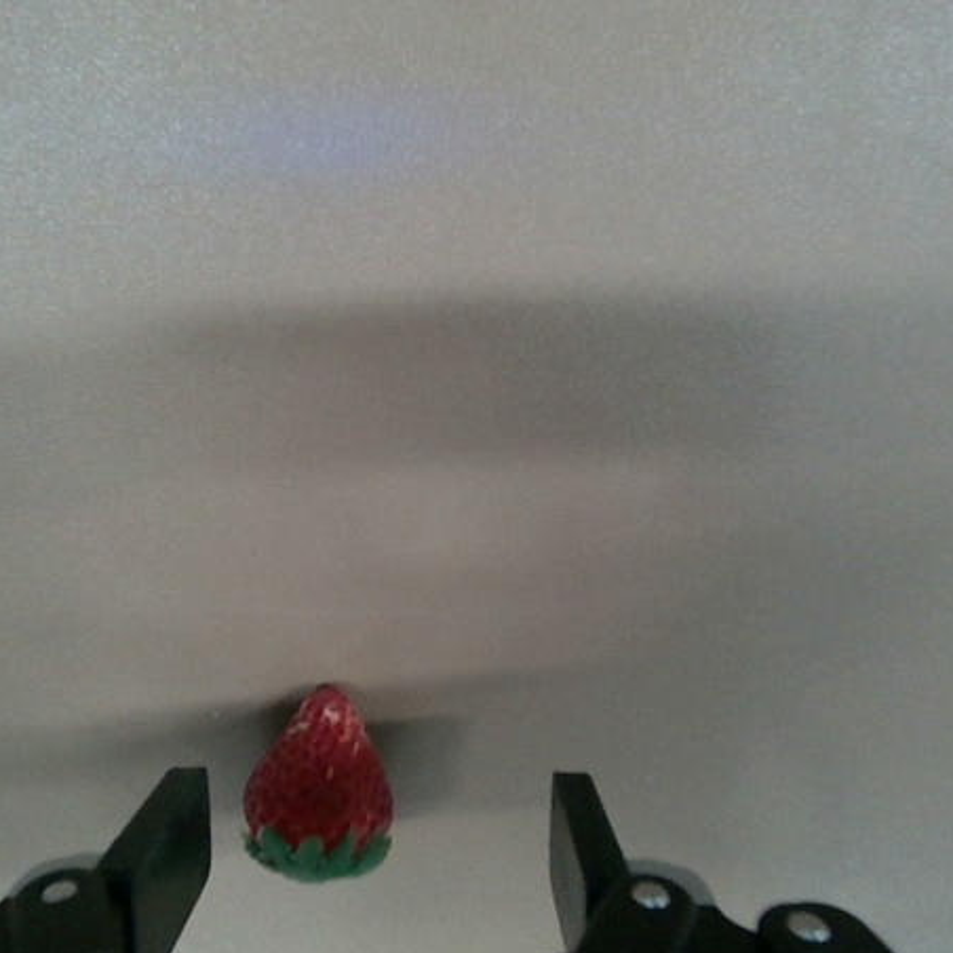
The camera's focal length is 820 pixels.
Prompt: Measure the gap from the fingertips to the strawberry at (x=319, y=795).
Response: Around 0.6 inches to the strawberry at (x=319, y=795).

